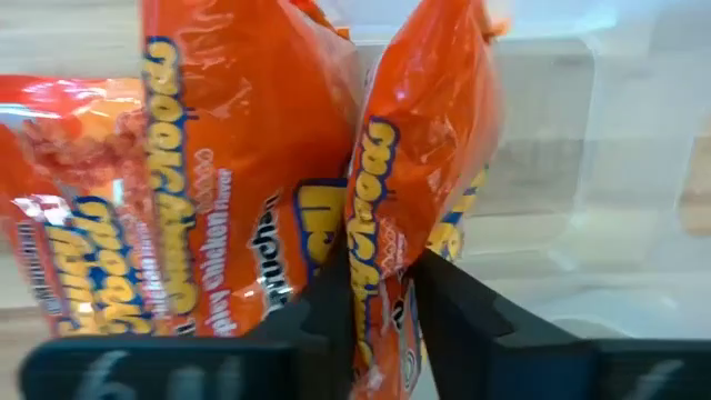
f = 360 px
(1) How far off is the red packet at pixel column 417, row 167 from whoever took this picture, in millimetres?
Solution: Roughly 72 millimeters.
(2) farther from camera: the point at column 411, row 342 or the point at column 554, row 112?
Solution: It would be the point at column 554, row 112.
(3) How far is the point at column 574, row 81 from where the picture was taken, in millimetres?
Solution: Its depth is about 187 millimeters.
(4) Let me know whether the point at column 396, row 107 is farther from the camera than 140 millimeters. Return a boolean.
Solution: false
